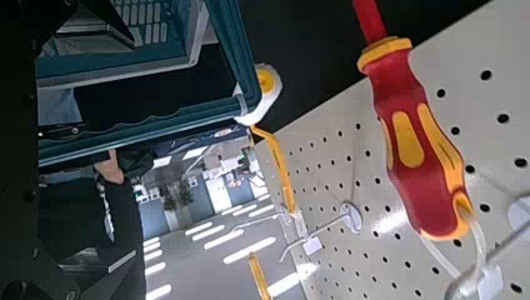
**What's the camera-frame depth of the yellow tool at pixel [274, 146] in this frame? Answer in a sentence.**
The distance between the lens and the yellow tool at pixel [274, 146] is 11.8 inches.

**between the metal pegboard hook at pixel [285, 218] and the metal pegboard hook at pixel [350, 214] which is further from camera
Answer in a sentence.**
Of the metal pegboard hook at pixel [285, 218] and the metal pegboard hook at pixel [350, 214], the one with the larger depth is the metal pegboard hook at pixel [285, 218].

